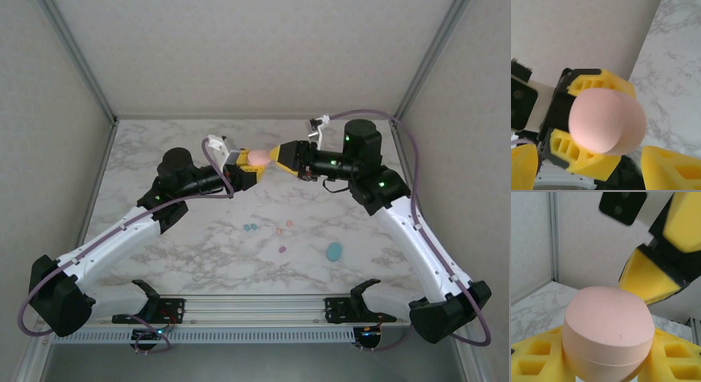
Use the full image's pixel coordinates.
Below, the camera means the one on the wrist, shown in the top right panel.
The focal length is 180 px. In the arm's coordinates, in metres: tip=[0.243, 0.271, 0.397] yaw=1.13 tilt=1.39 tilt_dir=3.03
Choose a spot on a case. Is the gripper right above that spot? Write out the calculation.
Case: at (604, 121)
Spot straight below the gripper: (609, 154)
Gap right in the picture ≈ 0.006 m, after correcting for the viewing angle (in raw pixels, the point is left of the landing spot)
Gap up in the picture ≈ 0.016 m
Picture right, in the arm's axes = (cos(yaw), sin(yaw)) = (cos(1.13), sin(1.13)) = (0.427, 0.904)
Picture up, in the arm's axes = (-sin(yaw), cos(yaw)) = (-0.904, 0.427)
Move = gap right · picture right + gap up · picture up = 0.006 · (0.427, 0.904) + 0.016 · (-0.904, 0.427) = (-0.012, 0.012) m
Goal = tip + move = (0.243, 0.271) + (-0.012, 0.012) = (0.231, 0.283) m
Length of the move = √((-0.012)² + 0.012²) = 0.017 m
Lined up (within 0.02 m)? 0.017 < 0.02, so yes
